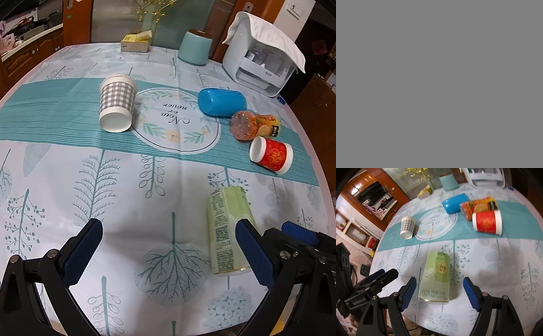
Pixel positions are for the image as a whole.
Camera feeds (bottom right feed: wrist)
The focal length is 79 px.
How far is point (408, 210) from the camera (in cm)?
49.2
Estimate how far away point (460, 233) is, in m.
0.229
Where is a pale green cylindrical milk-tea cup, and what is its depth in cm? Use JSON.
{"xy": [436, 277], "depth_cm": 14.2}
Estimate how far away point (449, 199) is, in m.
0.239
